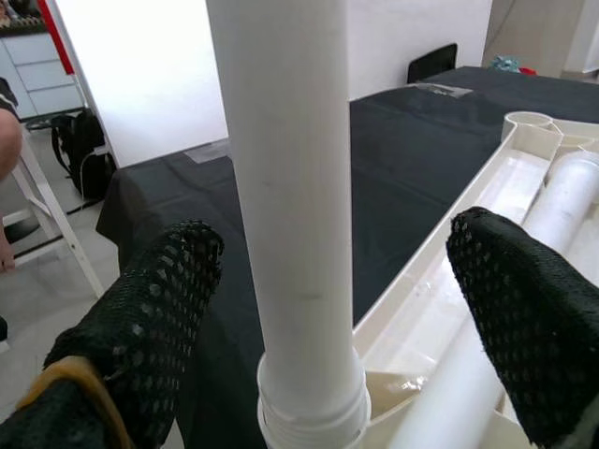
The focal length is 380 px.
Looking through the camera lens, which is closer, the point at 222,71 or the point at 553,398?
the point at 553,398

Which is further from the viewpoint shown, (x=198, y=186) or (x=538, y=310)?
(x=198, y=186)

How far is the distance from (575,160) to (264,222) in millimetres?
347

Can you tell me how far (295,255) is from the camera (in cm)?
11.9

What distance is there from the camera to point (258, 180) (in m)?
0.112

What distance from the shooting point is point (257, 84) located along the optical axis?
0.322ft

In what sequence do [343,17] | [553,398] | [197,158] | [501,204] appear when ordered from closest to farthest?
[553,398], [343,17], [501,204], [197,158]

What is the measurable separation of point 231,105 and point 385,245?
0.246 m

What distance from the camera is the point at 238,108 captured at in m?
0.104

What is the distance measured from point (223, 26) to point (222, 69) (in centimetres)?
1.1

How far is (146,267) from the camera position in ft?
0.240

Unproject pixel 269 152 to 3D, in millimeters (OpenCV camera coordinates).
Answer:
(-10, -19, 106)

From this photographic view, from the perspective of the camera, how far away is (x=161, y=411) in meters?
0.065

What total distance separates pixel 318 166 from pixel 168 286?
2.17 inches

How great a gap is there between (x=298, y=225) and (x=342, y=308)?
3.7 cm

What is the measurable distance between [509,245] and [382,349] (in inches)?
6.40

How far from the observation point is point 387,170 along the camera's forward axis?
0.450m

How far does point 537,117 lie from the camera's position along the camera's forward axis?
1.512ft

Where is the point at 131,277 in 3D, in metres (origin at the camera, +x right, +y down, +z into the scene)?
(-0.032, 0.010, 0.070)

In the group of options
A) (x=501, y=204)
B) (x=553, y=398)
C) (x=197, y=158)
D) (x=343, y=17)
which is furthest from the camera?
(x=197, y=158)

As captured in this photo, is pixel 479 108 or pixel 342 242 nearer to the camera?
pixel 342 242

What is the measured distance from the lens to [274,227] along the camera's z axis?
11.6 cm

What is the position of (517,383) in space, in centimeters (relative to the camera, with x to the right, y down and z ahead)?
(4.0, 3.0, 7.1)
